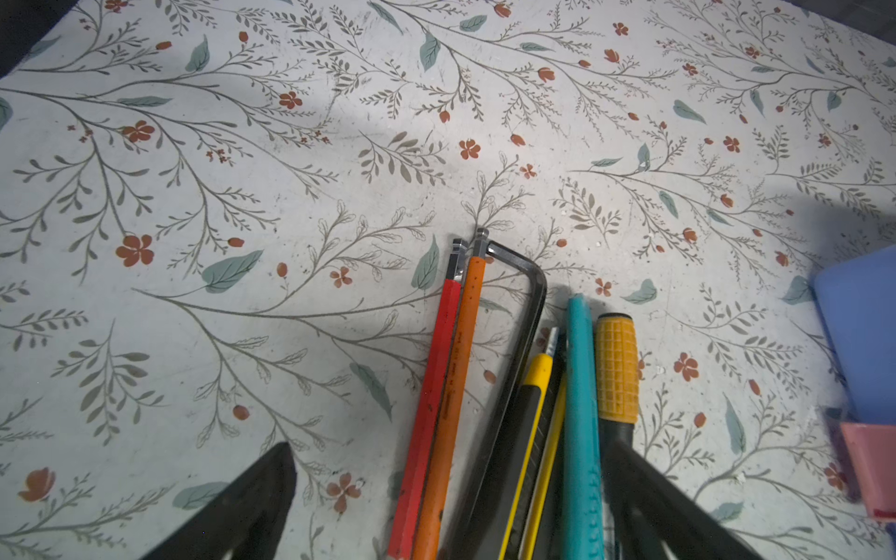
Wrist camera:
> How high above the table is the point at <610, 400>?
It's 1.5 cm up.
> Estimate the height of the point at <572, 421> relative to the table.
Its height is 2.0 cm.
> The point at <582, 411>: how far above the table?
It's 2.1 cm up.
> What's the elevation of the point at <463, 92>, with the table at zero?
It's 0.0 cm up.
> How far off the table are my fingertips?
The tips are 7.8 cm up.
